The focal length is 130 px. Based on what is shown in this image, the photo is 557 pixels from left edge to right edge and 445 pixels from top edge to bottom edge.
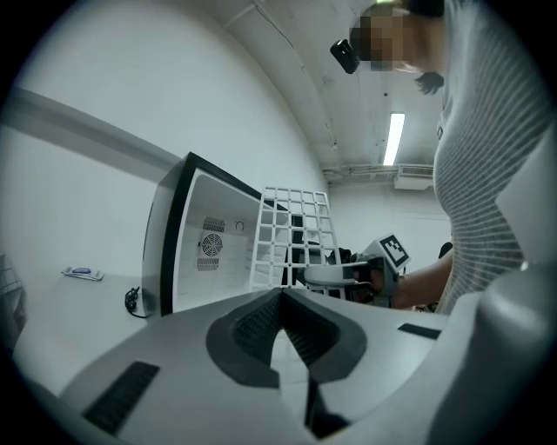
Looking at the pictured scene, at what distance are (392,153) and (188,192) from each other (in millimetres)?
2819

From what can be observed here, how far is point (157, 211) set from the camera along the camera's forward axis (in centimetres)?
25.2

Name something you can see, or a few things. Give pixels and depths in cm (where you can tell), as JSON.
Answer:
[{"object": "fridge", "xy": [200, 244], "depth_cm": 41.5}, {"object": "shelf", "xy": [291, 234]}]

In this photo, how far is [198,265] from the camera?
410mm

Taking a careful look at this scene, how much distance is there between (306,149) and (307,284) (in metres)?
2.638

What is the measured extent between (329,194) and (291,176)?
2383mm

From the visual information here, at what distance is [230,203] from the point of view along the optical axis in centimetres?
37.8

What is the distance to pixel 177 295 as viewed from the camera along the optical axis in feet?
1.103

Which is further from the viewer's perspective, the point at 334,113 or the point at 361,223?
the point at 361,223

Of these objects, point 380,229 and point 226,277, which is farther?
point 380,229

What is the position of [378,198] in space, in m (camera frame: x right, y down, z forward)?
(2.666, -0.673, 3.023)

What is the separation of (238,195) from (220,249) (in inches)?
10.94

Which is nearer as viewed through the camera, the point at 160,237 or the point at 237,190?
the point at 160,237

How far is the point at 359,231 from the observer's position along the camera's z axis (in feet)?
10.238

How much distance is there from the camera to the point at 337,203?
359.8 cm

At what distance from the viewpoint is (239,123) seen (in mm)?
988

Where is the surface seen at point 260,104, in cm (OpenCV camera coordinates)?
(-20.6, -133.3, 116.7)

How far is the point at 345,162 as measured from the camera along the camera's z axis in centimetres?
290.2
